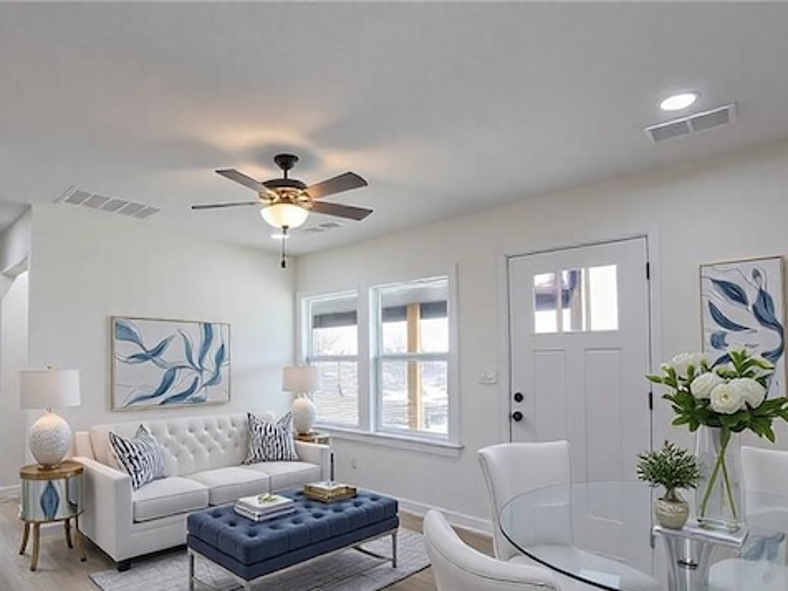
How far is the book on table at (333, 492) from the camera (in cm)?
348.2
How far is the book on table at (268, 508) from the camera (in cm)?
314.1
